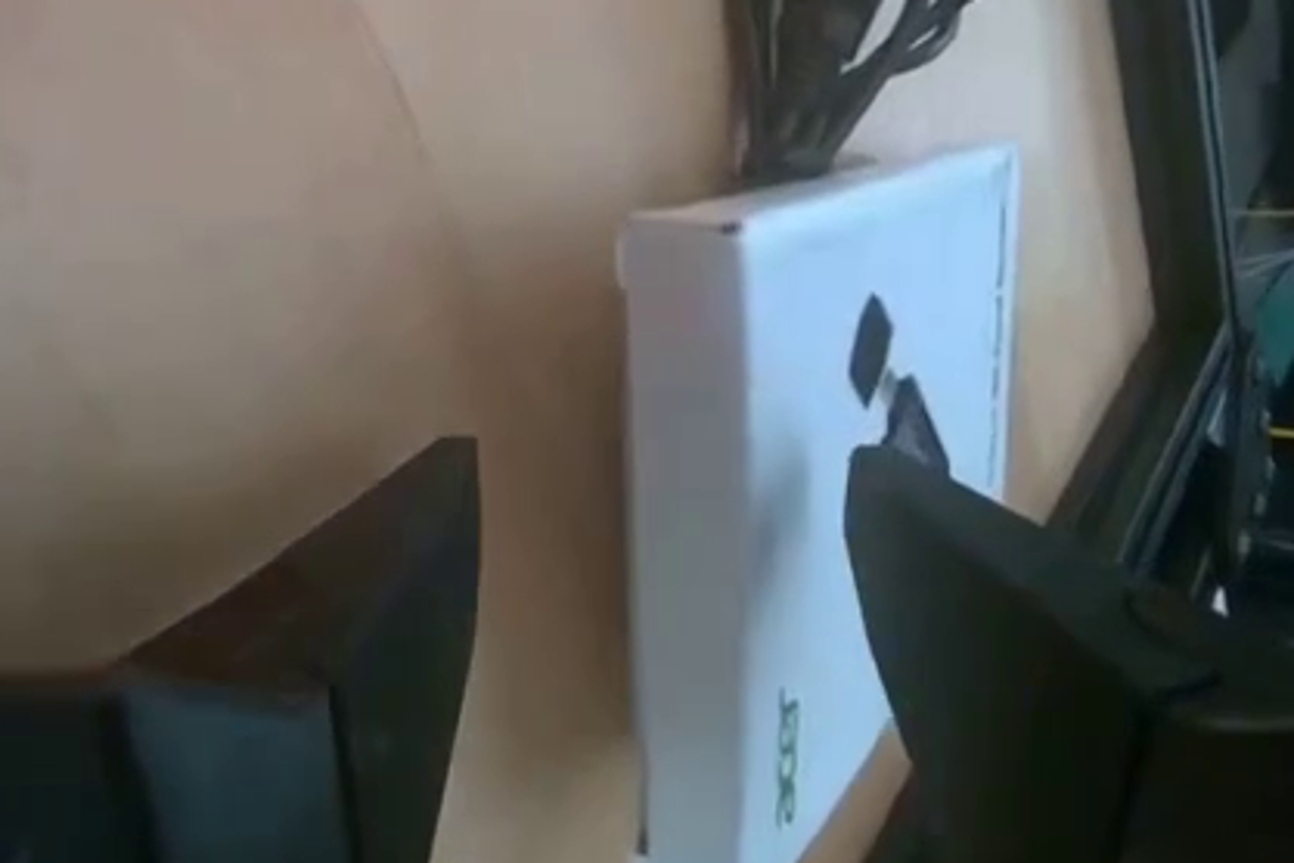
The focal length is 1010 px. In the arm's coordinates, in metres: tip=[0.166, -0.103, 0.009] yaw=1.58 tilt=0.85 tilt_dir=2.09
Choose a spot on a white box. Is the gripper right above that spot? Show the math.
White box: at (758, 271)
Going straight down, the gripper lands at: (625, 516)
Gap right in the image ≈ 0.008 m
Gap up in the image ≈ 0.027 m
Image right, in the arm's axes = (cos(yaw), sin(yaw)) = (cos(1.58), sin(1.58)) = (-0.009, 1.000)
Image up, in the arm's axes = (-sin(yaw), cos(yaw)) = (-1.000, -0.009)
Move = gap right × image right + gap up × image up = 0.008 × (-0.009, 1.000) + 0.027 × (-1.000, -0.009) = (-0.027, 0.008) m
Goal = tip + move = (0.166, -0.103) + (-0.027, 0.008) = (0.139, -0.095) m
Distance to move = √((-0.027)² + 0.008²) = 0.028 m
Lined up (within 0.02 m)? 0.028 ≥ 0.02, so no
